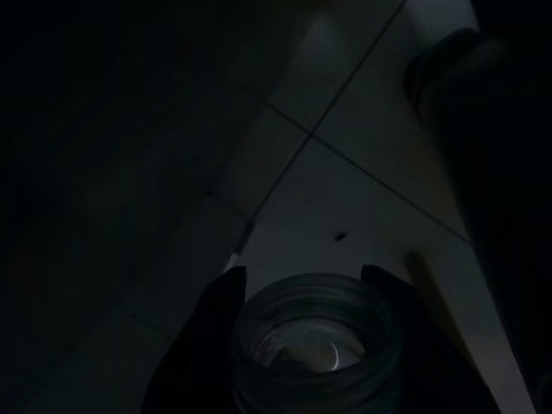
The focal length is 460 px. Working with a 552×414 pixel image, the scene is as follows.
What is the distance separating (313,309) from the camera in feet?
0.303

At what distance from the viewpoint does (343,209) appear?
709mm

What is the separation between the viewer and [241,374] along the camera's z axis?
0.247 ft

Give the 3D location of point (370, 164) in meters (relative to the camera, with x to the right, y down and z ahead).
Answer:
(0.136, -0.062, 0.672)

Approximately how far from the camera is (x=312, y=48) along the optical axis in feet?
1.989

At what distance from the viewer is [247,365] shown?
3.02 inches

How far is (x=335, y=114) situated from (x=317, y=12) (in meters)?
0.136

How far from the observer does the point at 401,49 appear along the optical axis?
1.978 ft

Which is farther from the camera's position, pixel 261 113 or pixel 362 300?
pixel 261 113

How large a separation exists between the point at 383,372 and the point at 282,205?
0.647 m

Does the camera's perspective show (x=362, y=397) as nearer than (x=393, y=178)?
Yes

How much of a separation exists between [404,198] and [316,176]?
13.4cm

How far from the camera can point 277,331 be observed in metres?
0.090

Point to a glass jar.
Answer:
(318,351)

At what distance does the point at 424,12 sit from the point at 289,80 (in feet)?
0.607

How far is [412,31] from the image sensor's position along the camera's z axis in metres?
0.591

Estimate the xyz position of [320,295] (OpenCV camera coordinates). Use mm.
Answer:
(9, 18, 93)
